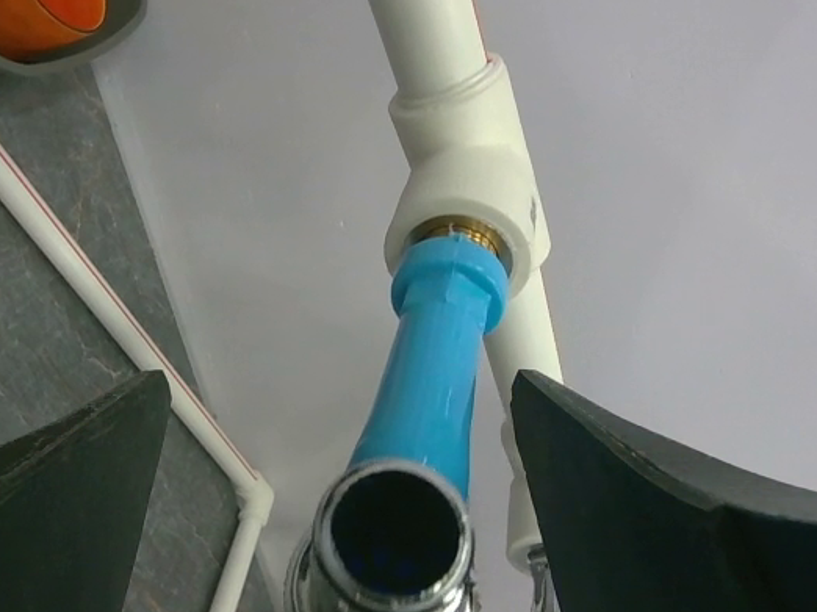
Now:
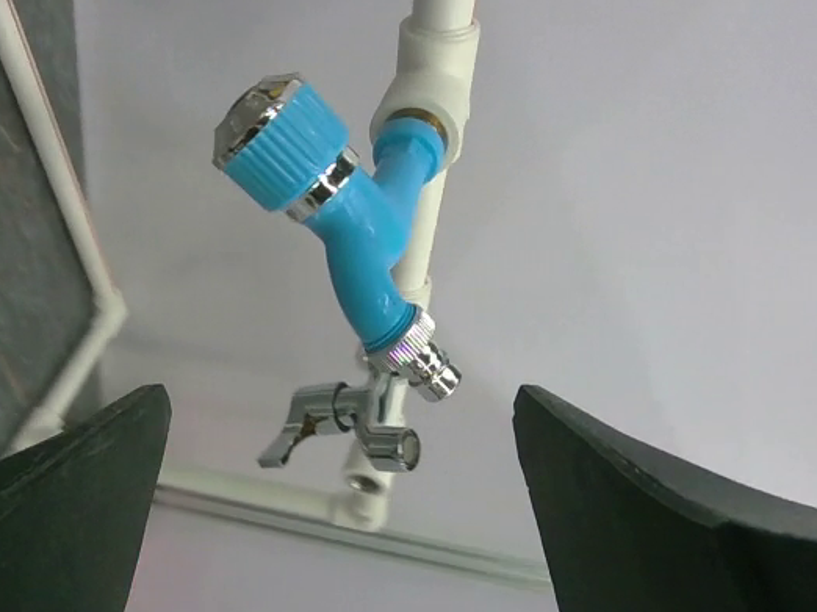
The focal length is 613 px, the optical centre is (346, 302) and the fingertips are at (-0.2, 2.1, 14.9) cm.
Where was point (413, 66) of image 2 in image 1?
[424, 154]
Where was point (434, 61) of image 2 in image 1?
[450, 136]
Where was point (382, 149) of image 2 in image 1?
[404, 294]
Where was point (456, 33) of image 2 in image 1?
[467, 84]
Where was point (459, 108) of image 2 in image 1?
[512, 193]
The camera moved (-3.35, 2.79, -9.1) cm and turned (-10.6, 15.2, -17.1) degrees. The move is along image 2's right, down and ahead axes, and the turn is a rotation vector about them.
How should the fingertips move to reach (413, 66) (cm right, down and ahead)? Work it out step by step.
In image 1: (424, 154)
Lens distortion: small
Without the rotation = (424, 154) rotated by (10.6, -15.2, 17.1) degrees = (322, 37)
Disparity in x = 322 - 413 = -91 px
Pixels from centre = 322 - 346 = -24 px
Depth = (focal length · move right - pixels from centre · move ahead) / disparity = (613 · (-3.35) - (-24) · (-9.1)) / (-91) = (-2053.55 - 218.4) / (-91) = -2271.95 / (-91) = 25.0 cm
Right of the camera = (x - centre x) · depth / focal length = (413 - 346) · 25.0 / 613 = 2.7 cm
Down from the camera = (y - centre y) · depth / focal length = (66 - 302) · 25.0 / 613 = -9.6 cm
From the fingertips = (right, down, depth) - fingertips = (2.7, -9.6, 25.0) - (-0.2, 2.1, 14.9) = (2.9, -11.7, 10.1) cm
Between the fingers? no
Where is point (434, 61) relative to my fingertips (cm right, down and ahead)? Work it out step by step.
In image 1: (450, 136)
Lens distortion: small
Without the rotation = (450, 136) rotated by (10.6, -15.2, 17.1) degrees = (353, 29)
Disparity in x = 353 - 434 = -81 px
Pixels from centre = 353 - 346 = 7 px
Depth = (focal length · move right - pixels from centre · move ahead) / disparity = (613 · (-3.35) - 7 · (-9.1)) / (-81) = (-2053.55 - (-63.7)) / (-81) = -1989.85 / (-81) = 24.6 cm
Right of the camera = (x - centre x) · depth / focal length = (434 - 346) · 24.6 / 613 = 3.5 cm
Down from the camera = (y - centre y) · depth / focal length = (61 - 302) · 24.6 / 613 = -9.7 cm
From the fingertips = (right, down, depth) - fingertips = (3.5, -9.7, 24.6) - (-0.2, 2.1, 14.9) = (3.7, -11.8, 9.7) cm
Between the fingers? no
